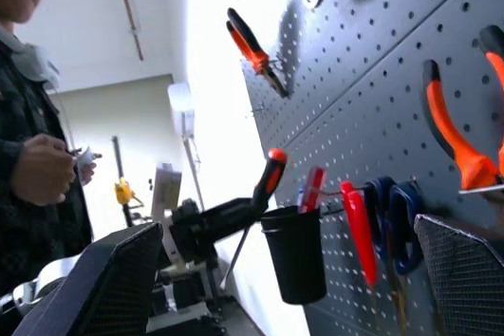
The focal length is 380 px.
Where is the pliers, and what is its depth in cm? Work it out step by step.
Position in the image: (240, 32)
Opposite edges: (227, 13), (284, 97)
Span in the image = √((284 − 227)² + (97 − 13)²) = 102 px
Physical span ≈ 15.3 cm
Distance from the camera = focal length × physical span ÷ span in the image = 380 × 15.3 ÷ 102 = 57.0 cm
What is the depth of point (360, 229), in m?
0.313
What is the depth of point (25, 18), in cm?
88.4
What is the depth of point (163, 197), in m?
0.373
